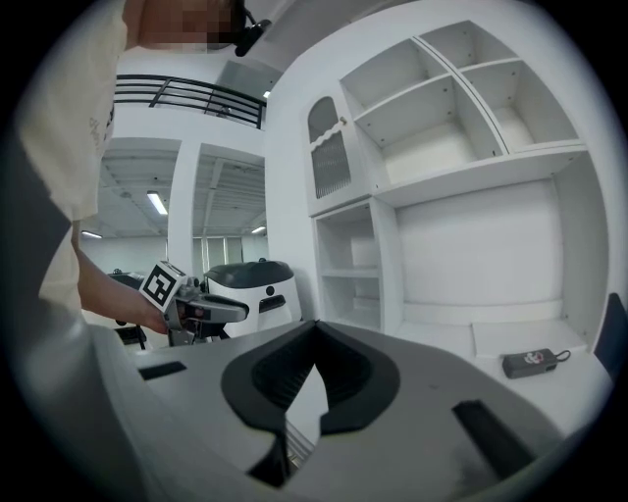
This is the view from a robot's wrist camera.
Q1. At what distance from the camera does the spot at pixel (388, 290) appear? [m] Answer in JSON.
A1. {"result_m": 0.45}

Q2. At what distance from the camera does the spot at pixel (258, 199) appear? [m] Answer in JSON.
A2. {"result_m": 3.39}

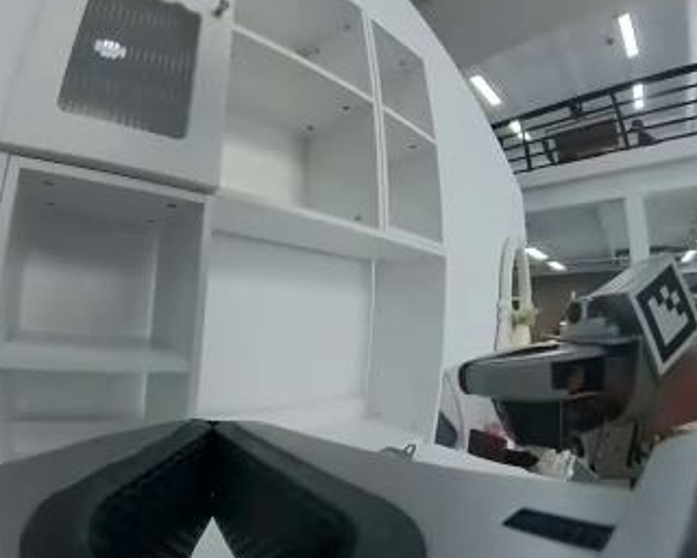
Q3. At what distance from the camera does the spot at pixel (356, 208) appear? [m] Answer in JSON.
A3. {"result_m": 0.78}

Q4. At what distance from the camera does the spot at pixel (25, 203) appear? [m] Answer in JSON.
A4. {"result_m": 0.31}

